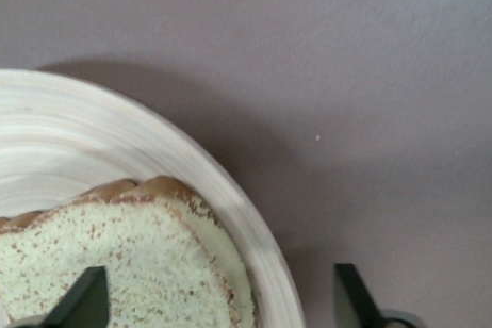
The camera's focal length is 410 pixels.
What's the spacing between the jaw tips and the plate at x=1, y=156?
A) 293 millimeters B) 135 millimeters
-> B)
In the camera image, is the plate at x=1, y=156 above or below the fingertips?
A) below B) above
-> B)
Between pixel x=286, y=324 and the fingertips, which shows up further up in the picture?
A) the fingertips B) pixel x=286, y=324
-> A)
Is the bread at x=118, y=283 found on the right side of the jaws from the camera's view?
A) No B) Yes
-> A)
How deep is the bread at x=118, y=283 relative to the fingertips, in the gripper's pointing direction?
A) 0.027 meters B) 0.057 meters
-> A)
